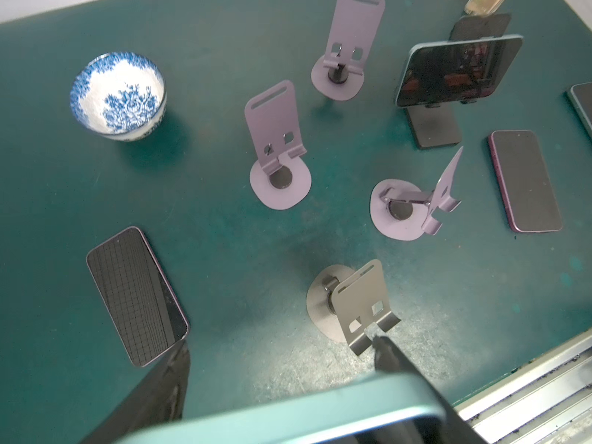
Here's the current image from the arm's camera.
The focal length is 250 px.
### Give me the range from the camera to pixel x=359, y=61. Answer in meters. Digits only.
0.349

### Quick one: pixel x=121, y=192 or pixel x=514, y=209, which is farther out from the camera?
pixel x=514, y=209

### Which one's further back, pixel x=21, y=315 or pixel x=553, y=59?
pixel x=553, y=59

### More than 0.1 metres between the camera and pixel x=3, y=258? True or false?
True

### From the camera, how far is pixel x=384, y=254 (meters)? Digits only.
0.345

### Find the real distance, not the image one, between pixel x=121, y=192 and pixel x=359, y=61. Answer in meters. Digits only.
0.372

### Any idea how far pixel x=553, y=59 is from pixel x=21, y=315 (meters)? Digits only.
0.882

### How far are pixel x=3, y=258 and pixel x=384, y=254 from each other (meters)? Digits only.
0.492

